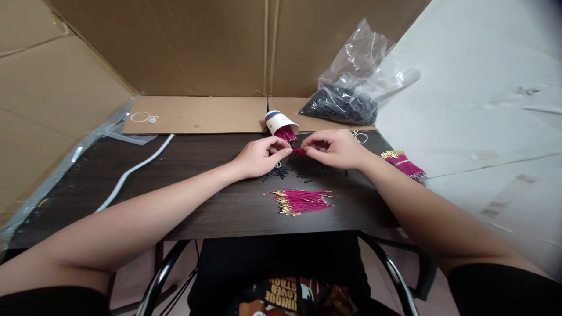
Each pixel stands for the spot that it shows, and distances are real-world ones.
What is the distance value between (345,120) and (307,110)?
11.6 cm

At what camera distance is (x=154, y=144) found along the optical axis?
13.44 inches

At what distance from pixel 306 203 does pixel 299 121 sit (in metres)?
0.304

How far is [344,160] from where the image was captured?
0.251 meters

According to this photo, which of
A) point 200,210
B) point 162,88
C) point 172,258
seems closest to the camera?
point 200,210

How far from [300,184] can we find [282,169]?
6.0 cm

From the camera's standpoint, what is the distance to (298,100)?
1.610 ft

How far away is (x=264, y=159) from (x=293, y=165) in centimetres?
9.7

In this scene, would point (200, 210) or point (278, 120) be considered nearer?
point (200, 210)

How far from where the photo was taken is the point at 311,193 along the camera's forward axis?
29.4 centimetres

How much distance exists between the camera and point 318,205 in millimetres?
279

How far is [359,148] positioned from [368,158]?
2.7cm

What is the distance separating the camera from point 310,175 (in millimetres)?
326

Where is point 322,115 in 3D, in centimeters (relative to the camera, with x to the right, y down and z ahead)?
(13.9, -16.8, 41.2)

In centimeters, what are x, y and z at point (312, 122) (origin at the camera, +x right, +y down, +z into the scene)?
(11.0, -14.7, 42.2)

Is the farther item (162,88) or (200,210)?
(162,88)

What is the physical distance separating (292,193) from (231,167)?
14.0cm

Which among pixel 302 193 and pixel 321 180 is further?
pixel 321 180

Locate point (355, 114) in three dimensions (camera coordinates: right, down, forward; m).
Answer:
(0.212, -0.155, 0.371)

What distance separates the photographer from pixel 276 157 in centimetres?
28.0

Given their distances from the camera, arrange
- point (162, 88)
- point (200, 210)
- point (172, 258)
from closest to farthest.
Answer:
1. point (200, 210)
2. point (172, 258)
3. point (162, 88)

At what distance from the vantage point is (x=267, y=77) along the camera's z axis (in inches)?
15.78

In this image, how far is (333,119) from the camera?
410mm
